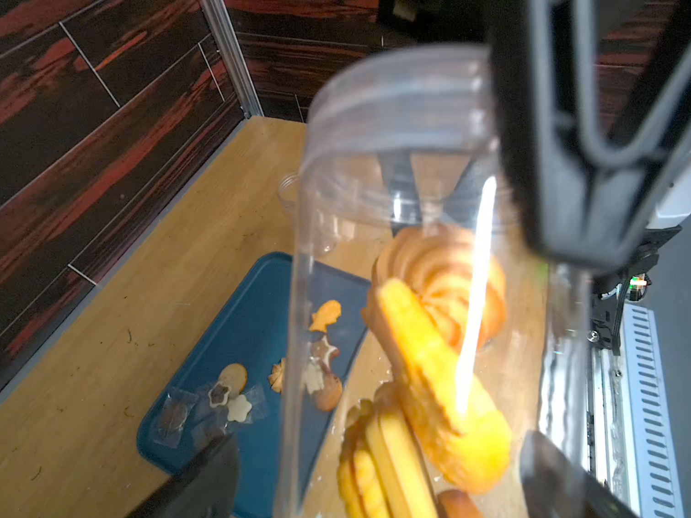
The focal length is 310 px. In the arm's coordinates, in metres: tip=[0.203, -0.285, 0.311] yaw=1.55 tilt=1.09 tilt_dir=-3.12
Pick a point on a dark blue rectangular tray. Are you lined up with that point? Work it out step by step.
Dark blue rectangular tray: pixel (245, 336)
Going straight down, the gripper lands at: (396, 496)
Offset right in the picture ≈ -0.212 m
Offset up in the picture ≈ 0.182 m
Picture right, in the arm's axes = (cos(yaw), sin(yaw)) = (cos(1.55), sin(1.55)) = (0.021, 1.000)
Picture up, in the arm's axes = (-sin(yaw), cos(yaw)) = (-1.000, 0.021)
Move = offset right * picture right + offset up * picture up = -0.212 * (0.021, 1.000) + 0.182 * (-1.000, 0.021) = (-0.186, -0.208) m
New position = tip + move = (0.203, -0.285) + (-0.186, -0.208) = (0.017, -0.493) m
Distance to move = sqrt((-0.186)^2 + (-0.208)^2) = 0.279 m
Lined up (within 0.02 m)? 0.279 >= 0.02, so no
